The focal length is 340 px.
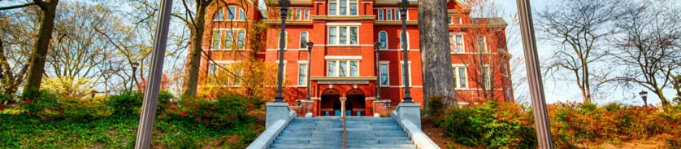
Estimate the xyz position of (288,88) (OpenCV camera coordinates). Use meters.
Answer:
(-3.87, 1.02, 24.84)

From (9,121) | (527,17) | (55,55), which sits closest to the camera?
(527,17)

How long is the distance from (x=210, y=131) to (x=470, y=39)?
16918 mm

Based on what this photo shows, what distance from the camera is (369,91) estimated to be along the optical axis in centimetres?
2392

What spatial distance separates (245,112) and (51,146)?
4.53 meters

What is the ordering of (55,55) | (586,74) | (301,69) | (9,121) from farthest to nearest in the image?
(301,69), (55,55), (586,74), (9,121)

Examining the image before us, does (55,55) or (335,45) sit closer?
(55,55)

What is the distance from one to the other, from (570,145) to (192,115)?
31.0 ft

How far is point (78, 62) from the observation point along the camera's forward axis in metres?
21.1

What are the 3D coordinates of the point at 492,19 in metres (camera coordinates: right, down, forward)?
(8.83, -3.16, 20.05)

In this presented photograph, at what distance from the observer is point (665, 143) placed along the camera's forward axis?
322 inches

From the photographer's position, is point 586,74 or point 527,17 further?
point 586,74

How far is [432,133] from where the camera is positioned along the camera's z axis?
915cm

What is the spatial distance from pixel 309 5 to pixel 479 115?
2253 centimetres

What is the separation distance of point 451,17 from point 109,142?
25412mm

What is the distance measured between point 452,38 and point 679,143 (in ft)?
62.5

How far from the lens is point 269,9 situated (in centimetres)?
1607

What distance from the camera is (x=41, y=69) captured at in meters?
9.56

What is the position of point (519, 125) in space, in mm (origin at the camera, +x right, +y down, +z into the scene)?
(3994, 1143, 7711)

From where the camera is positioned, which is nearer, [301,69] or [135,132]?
[135,132]

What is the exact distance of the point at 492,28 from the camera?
1950cm

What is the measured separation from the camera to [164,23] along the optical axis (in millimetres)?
2819

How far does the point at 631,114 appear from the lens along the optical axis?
956 centimetres
